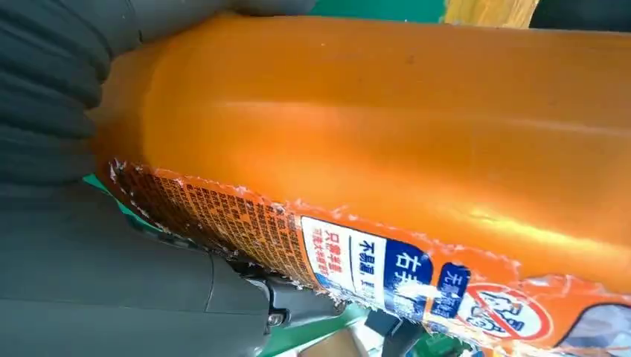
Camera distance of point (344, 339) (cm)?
76.2
